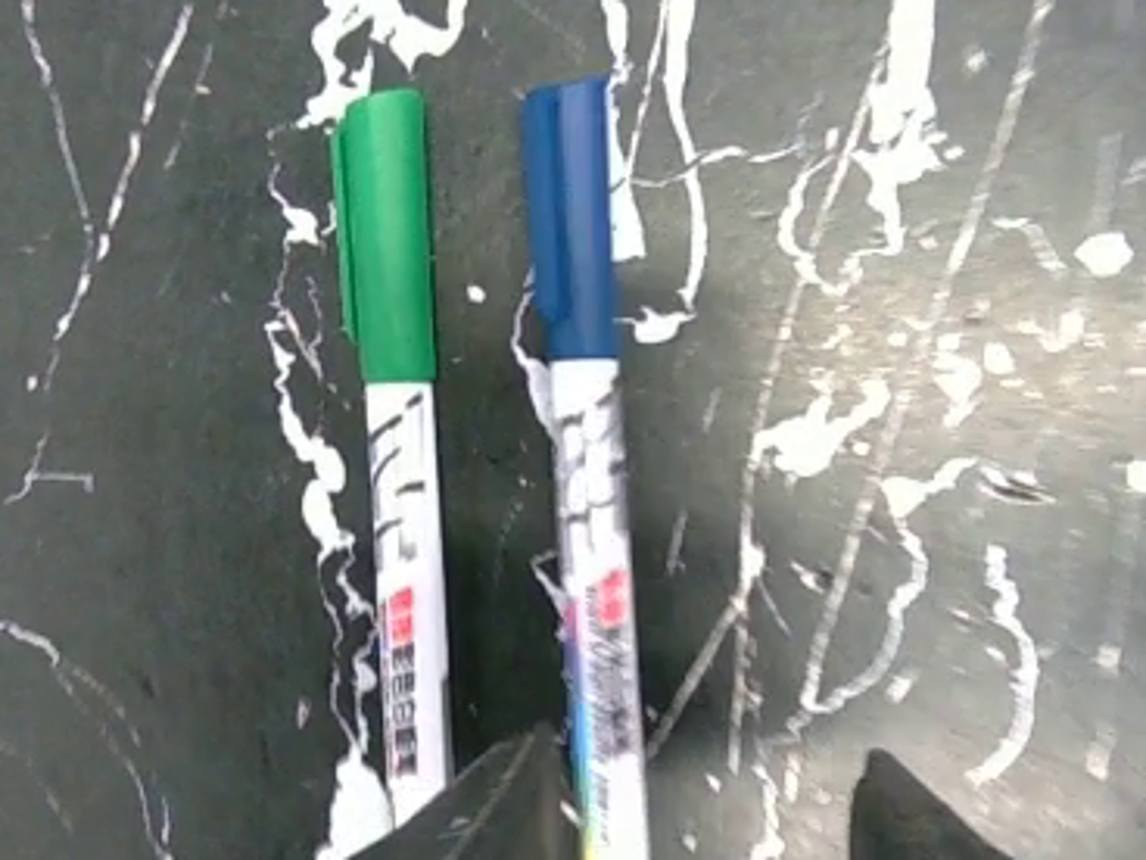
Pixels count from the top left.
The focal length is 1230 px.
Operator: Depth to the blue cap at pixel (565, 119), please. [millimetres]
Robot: 179
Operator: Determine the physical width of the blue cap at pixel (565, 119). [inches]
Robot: 0.5
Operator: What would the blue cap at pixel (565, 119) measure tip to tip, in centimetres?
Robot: 4.0
